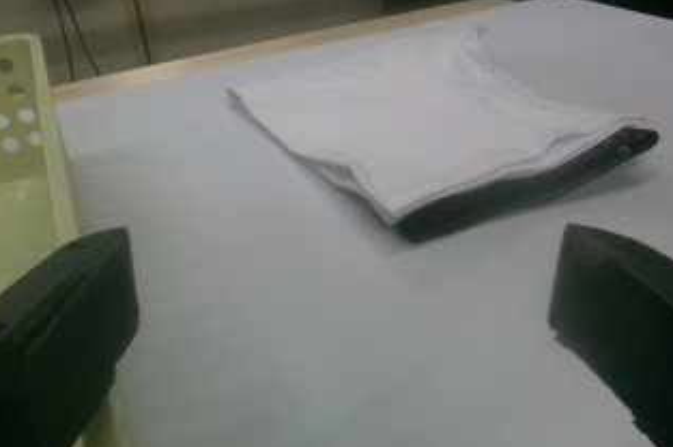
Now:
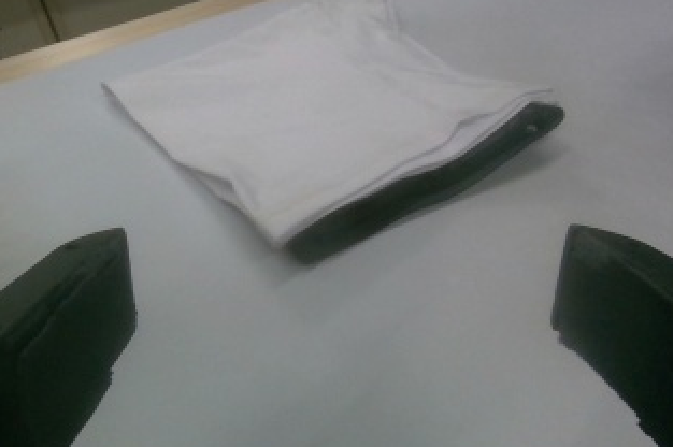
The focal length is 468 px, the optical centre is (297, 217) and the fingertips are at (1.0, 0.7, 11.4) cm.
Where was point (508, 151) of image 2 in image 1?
[602, 166]
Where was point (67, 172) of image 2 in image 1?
[197, 156]
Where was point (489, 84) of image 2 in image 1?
[581, 111]
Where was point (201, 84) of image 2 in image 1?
[313, 95]
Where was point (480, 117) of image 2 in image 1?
[575, 136]
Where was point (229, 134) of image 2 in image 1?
[341, 134]
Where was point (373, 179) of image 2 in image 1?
[477, 176]
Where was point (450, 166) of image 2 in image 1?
[546, 175]
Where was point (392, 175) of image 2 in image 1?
[494, 174]
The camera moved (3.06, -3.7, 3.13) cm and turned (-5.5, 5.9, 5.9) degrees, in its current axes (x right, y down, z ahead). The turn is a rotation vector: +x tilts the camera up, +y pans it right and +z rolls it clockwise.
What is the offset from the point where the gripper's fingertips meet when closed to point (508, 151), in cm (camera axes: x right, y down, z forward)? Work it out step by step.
Same point in image 1: (602, 166)
Lens distortion: small
Without the rotation = (602, 166) rotated by (5.5, -5.9, -5.9) degrees = (533, 97)
Disparity in y = 97 - 151 = -54 px
Pixels from centre = 97 - 217 = -120 px
Depth = (focal length * move down - pixels from centre * move ahead) / disparity = (468 * (-3.7) - (-120) * 3.13) / (-54) = (-1731.6 - (-375.6)) / (-54) = -1356 / (-54) = 25.1 cm
Right of the camera = (x - centre x) * depth / focal length = (508 - 297) * 25.1 / 468 = 11.3 cm
Down from the camera = (y - centre y) * depth / focal length = (151 - 217) * 25.1 / 468 = -3.5 cm
Offset = (right, down, depth) - fingertips = (11.3, -3.5, 25.1) - (1.0, 0.7, 11.4) = (10.3, -4.2, 13.7) cm
Would closing now pinch that exact spot? no
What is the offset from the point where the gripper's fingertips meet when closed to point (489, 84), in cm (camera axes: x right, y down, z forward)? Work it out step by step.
Same point in image 1: (581, 111)
Lens distortion: small
Without the rotation = (581, 111) rotated by (5.5, -5.9, -5.9) degrees = (512, 44)
Disparity in y = 44 - 84 = -40 px
Pixels from centre = 44 - 217 = -173 px
Depth = (focal length * move down - pixels from centre * move ahead) / disparity = (468 * (-3.7) - (-173) * 3.13) / (-40) = (-1731.6 - (-541.49)) / (-40) = -1190.11 / (-40) = 29.8 cm
Right of the camera = (x - centre x) * depth / focal length = (489 - 297) * 29.8 / 468 = 12.2 cm
Down from the camera = (y - centre y) * depth / focal length = (84 - 217) * 29.8 / 468 = -8.5 cm
Offset = (right, down, depth) - fingertips = (12.2, -8.5, 29.8) - (1.0, 0.7, 11.4) = (11.2, -9.2, 18.4) cm
Would closing now pinch that exact spot? no
